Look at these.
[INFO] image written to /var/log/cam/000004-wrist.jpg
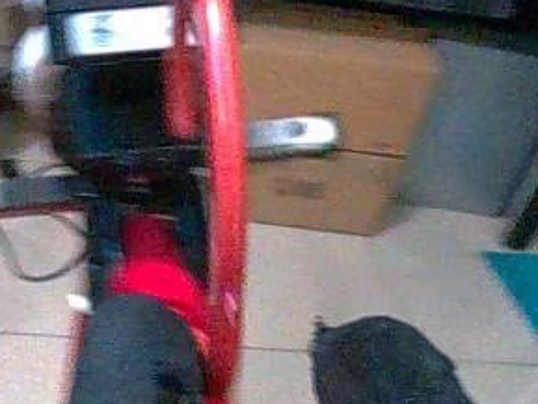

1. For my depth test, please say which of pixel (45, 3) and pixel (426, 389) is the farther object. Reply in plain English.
Pixel (45, 3) is farther.
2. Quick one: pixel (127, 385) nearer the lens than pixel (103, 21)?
yes
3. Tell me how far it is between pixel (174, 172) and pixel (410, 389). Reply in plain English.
~12.5 centimeters
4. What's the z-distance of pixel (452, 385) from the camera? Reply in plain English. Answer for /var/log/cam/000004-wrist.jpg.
About 8.4 centimeters.
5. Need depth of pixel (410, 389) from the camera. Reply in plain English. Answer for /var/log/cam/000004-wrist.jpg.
Roughly 7.9 centimeters from the viewpoint.
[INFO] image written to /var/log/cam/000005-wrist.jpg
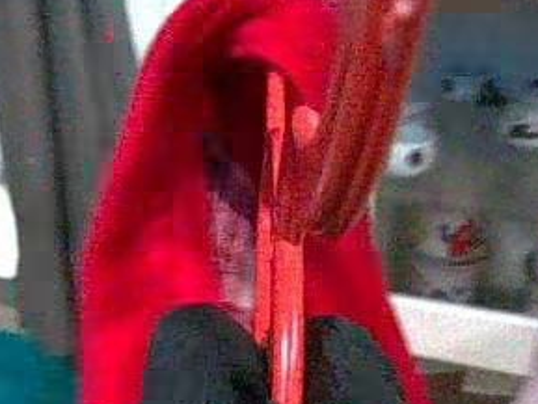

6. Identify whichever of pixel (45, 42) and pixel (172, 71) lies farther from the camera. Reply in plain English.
The farther one is pixel (45, 42).
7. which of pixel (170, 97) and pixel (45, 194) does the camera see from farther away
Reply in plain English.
Pixel (45, 194) sits farther back.
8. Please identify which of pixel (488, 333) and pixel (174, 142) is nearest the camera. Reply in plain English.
Pixel (174, 142), I think.
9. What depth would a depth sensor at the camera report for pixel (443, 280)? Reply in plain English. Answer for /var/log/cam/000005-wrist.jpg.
It's 76.9 centimeters away.
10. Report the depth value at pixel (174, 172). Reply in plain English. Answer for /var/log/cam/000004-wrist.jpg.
Close to 19.5 centimeters.
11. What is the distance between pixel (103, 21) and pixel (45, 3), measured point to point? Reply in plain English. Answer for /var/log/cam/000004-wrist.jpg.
I'd say 1.8 centimeters.
